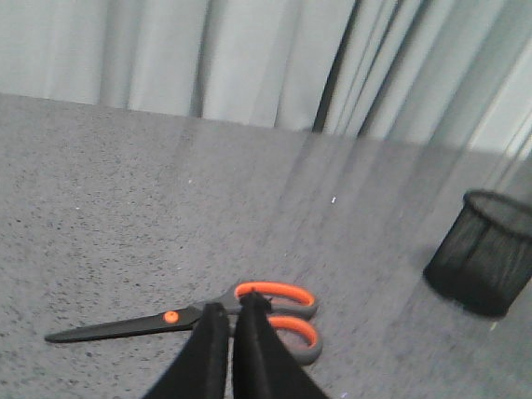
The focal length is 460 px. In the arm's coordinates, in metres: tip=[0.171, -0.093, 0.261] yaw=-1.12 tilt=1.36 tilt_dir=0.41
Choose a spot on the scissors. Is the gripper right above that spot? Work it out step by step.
Scissors: pixel (172, 318)
Where the gripper would land: below the image
Error right in the image: about -0.005 m
Error up in the image: about 0.141 m
Image right, in the arm's axes = (cos(yaw), sin(yaw)) = (cos(-1.12), sin(-1.12)) = (0.436, -0.900)
Image up, in the arm's axes = (-sin(yaw), cos(yaw)) = (0.900, 0.436)
Move = error right * image right + error up * image up = -0.005 * (0.436, -0.900) + 0.141 * (0.900, 0.436) = (0.125, 0.066) m
Target = tip + move = (0.171, -0.093) + (0.125, 0.066) = (0.296, -0.027) m
Length of the move = sqrt(0.125^2 + 0.066^2) = 0.141 m
Lined up (within 0.02 m)? 0.141 >= 0.02, so no
